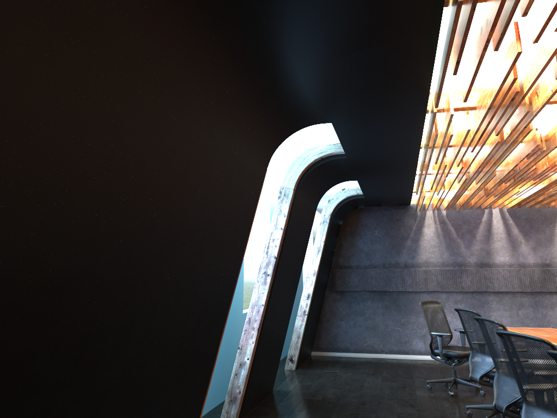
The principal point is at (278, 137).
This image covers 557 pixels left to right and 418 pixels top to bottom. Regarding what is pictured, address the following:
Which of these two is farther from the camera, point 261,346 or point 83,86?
point 261,346

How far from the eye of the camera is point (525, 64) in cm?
348

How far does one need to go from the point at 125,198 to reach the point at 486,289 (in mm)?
9037

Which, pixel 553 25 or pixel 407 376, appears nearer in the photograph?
pixel 553 25

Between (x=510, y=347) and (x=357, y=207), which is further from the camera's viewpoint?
(x=357, y=207)

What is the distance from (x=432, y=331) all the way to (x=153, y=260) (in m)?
5.65

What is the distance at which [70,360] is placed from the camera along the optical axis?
229 centimetres

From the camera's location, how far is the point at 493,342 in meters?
4.62

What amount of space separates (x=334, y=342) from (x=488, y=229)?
396 cm

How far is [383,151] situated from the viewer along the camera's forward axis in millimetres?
5668

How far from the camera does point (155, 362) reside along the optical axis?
10.3 ft

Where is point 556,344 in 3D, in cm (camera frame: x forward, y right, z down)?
(564, 328, 245)

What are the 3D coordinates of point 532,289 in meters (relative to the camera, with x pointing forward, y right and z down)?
(9.35, 4.97, 2.98)

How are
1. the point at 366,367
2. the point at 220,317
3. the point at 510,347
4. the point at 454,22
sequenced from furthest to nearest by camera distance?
the point at 366,367, the point at 220,317, the point at 510,347, the point at 454,22

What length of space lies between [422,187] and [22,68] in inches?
259

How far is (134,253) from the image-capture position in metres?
2.66

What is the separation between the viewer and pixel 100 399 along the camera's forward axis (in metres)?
2.61

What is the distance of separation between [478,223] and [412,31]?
8140 mm

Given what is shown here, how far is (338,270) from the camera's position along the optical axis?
10.3 m

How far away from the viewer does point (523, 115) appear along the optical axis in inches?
161

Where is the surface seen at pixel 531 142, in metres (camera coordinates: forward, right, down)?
(5.15, 2.73, 0.06)

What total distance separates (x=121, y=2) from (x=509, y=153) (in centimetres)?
460

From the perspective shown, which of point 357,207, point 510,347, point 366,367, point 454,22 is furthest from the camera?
point 357,207
